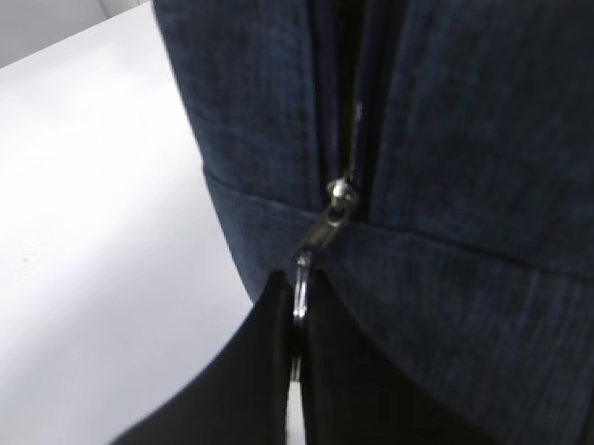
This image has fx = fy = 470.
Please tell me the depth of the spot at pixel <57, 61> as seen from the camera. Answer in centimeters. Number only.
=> 56.6
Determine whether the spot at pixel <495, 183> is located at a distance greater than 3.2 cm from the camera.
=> yes
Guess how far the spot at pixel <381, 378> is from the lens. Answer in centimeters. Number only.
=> 7.5
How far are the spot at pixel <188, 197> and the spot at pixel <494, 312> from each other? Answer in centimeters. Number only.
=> 23.7
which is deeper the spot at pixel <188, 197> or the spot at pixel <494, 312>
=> spot at pixel <188, 197>
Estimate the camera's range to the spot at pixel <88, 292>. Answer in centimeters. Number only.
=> 26.6
